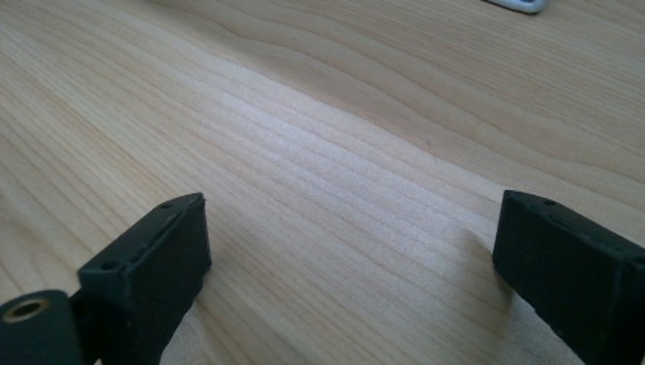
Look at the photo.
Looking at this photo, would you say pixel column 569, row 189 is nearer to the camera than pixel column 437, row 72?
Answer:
yes
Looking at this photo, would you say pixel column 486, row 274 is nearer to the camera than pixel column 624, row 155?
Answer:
yes
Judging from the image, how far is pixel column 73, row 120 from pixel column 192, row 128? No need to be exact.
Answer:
roughly 0.05 metres
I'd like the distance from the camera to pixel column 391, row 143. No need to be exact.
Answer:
roughly 0.12 metres
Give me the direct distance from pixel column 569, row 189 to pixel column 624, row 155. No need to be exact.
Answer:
roughly 0.03 metres
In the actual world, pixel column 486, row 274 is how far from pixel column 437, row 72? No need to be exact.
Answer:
roughly 0.08 metres
